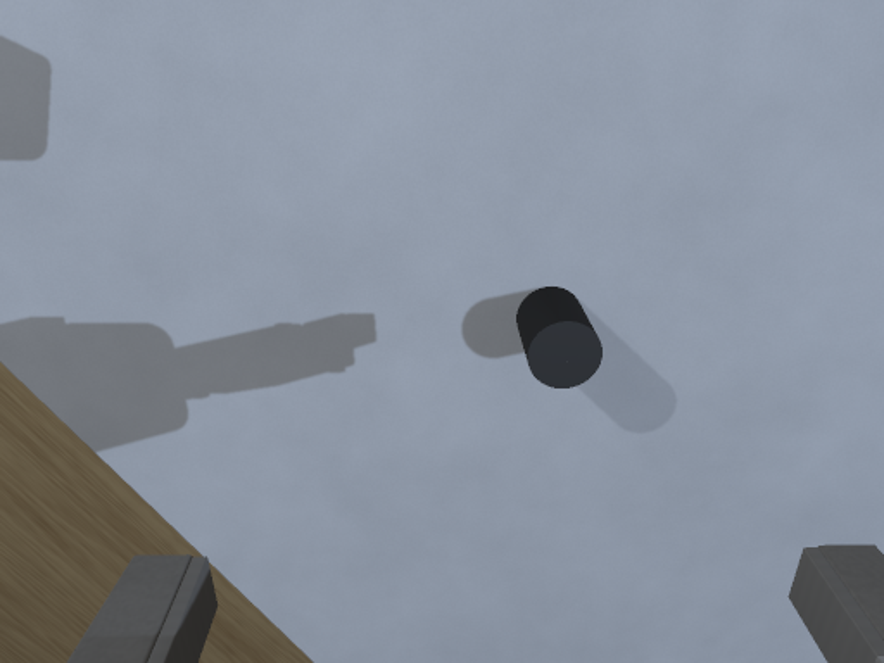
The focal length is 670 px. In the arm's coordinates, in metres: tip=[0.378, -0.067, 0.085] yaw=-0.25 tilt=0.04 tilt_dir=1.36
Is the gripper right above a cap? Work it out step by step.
Cap: at (558, 337)
Where the gripper would land: (465, 276)
Gap right in the image ≈ 0.026 m
Gap up in the image ≈ -0.009 m
Image right, in the arm's axes = (cos(yaw), sin(yaw)) = (cos(-0.25), sin(-0.25)) = (0.969, -0.247)
Image up, in the arm's axes = (-sin(yaw), cos(yaw)) = (0.247, 0.969)
Move = gap right · image right + gap up · image up = 0.026 · (0.969, -0.247) + (-0.009) · (0.247, 0.969) = (0.023, -0.015) m
Target = tip + move = (0.378, -0.067) + (0.023, -0.015) = (0.401, -0.082) m
Length of the move = √(0.023² + (-0.015)²) = 0.027 m
Lined up (within 0.02 m)? 0.027 ≥ 0.02, so no
